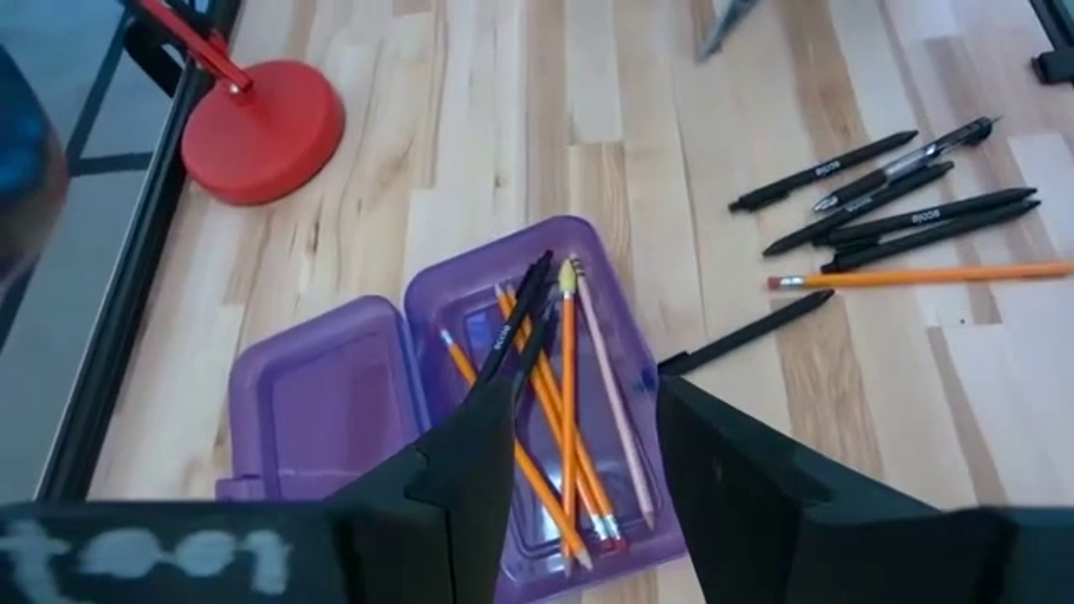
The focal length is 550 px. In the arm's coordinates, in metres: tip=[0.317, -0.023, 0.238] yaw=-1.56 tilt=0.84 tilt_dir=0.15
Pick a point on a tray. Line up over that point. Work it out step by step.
Tray: at (537, 421)
Spot straight below the gripper: (621, 526)
Offset right in the picture ≈ -0.050 m
Offset up in the picture ≈ 0.065 m
Picture right, in the arm's axes = (cos(yaw), sin(yaw)) = (cos(-1.56), sin(-1.56)) = (0.011, -1.000)
Picture up, in the arm's axes = (-sin(yaw), cos(yaw)) = (1.000, 0.011)
Move = offset right × picture right + offset up × picture up = -0.050 × (0.011, -1.000) + 0.065 × (1.000, 0.011) = (0.064, 0.051) m
Target = tip + move = (0.317, -0.023) + (0.064, 0.051) = (0.381, 0.028) m
Length of the move = √(0.064² + 0.051²) = 0.082 m
Already lined up (within 0.02 m)? 0.082 ≥ 0.02, so no
